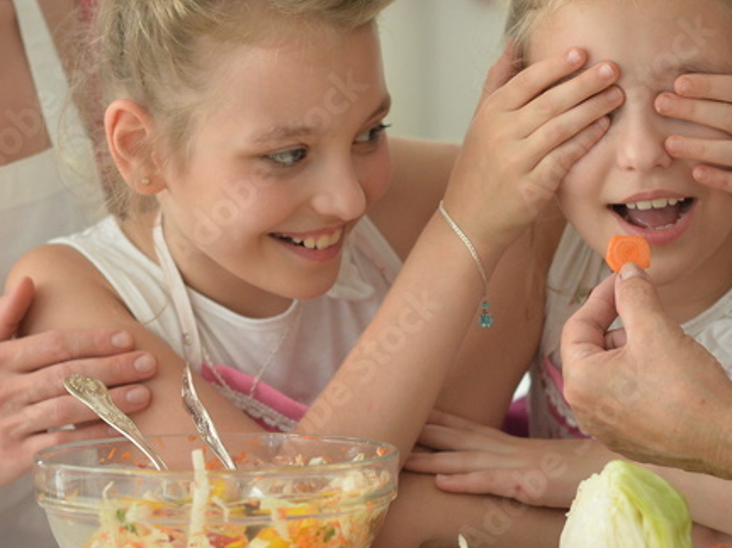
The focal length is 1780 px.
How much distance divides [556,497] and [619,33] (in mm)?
409

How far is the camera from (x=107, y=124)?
1.72m

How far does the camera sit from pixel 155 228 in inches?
70.5

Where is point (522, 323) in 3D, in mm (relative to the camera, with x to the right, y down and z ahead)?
(154, 48, 1752)

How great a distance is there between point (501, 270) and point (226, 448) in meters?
0.44

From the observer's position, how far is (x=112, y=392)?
5.22ft

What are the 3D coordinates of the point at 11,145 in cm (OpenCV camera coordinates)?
(-40, -14, 200)

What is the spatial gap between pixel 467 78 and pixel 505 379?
1.98 metres

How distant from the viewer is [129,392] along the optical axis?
1.59 m

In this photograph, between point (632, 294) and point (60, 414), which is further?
point (60, 414)

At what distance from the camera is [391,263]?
1.86 meters

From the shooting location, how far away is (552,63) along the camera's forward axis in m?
1.55

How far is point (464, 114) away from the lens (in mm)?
3730

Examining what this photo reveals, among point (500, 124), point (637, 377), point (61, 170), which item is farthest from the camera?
point (61, 170)

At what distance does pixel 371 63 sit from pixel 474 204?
0.56 ft

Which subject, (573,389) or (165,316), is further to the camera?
(165,316)

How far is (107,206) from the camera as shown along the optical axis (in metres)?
1.87

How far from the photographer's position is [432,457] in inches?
62.7

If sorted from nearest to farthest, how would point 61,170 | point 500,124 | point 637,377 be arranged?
point 637,377 → point 500,124 → point 61,170

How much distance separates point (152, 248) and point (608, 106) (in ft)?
1.65

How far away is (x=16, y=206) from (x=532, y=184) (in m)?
0.66

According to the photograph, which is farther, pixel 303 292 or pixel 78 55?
pixel 78 55

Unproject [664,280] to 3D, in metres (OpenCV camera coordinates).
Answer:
(0.27, 0.01, 1.63)
